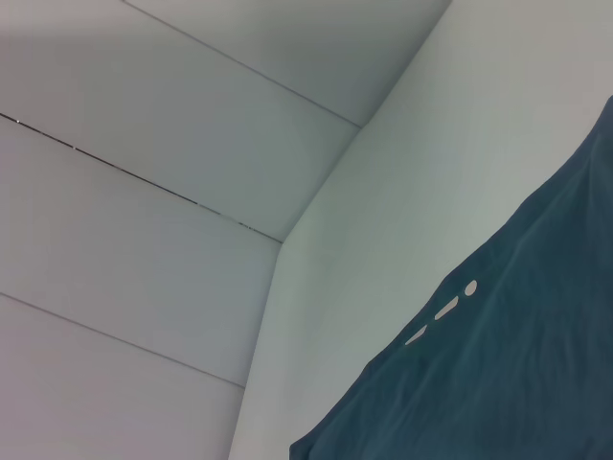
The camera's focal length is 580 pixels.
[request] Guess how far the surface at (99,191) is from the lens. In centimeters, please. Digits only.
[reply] 119.3
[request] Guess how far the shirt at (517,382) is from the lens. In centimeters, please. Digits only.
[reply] 37.2
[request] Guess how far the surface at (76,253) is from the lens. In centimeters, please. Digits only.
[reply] 108.8
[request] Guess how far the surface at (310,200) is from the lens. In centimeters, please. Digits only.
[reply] 126.3
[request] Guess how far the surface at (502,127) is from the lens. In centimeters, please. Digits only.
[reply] 55.9
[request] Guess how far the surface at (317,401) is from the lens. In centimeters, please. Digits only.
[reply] 70.5
